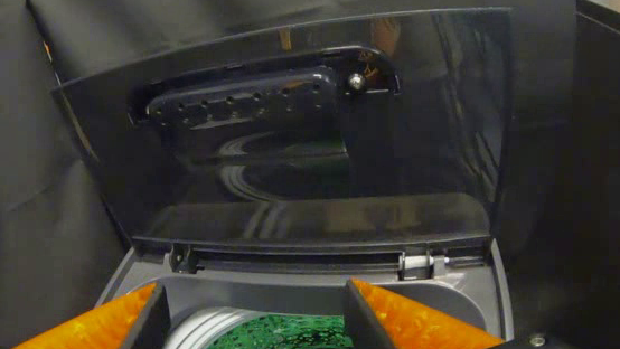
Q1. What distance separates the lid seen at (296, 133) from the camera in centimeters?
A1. Approx. 27.1 centimeters.

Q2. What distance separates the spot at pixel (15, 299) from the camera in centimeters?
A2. Approx. 51.1 centimeters.

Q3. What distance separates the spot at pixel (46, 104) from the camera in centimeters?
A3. Approx. 57.0 centimeters.

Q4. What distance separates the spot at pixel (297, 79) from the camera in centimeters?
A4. Approx. 23.9 centimeters.

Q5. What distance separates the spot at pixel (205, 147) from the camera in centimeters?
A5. Approx. 28.9 centimeters.

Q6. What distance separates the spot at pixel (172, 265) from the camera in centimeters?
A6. Approx. 33.8 centimeters.

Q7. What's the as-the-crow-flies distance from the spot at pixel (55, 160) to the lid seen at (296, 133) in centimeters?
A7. Approx. 59.4 centimeters.

